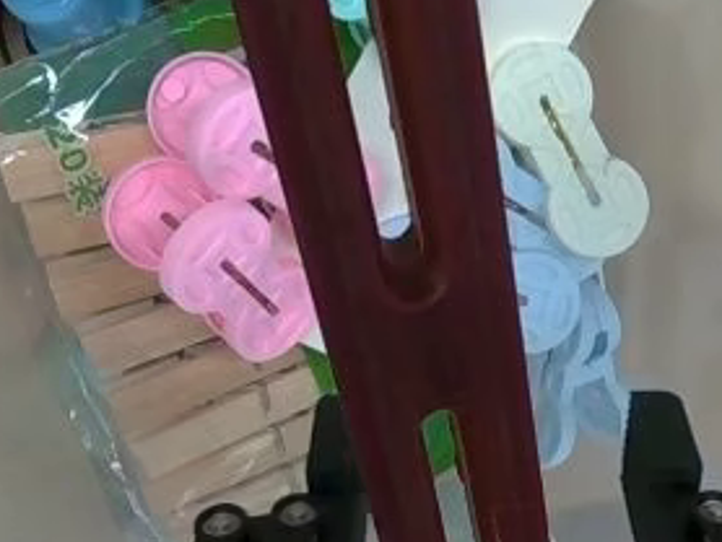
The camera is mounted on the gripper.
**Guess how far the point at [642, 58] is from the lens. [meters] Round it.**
about 0.27m

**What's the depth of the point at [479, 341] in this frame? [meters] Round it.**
about 0.11m

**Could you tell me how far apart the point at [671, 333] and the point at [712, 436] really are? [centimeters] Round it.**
about 5cm

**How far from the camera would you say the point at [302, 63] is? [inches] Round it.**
about 4in

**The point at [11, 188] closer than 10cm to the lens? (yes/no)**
no

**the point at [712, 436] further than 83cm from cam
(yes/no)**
no

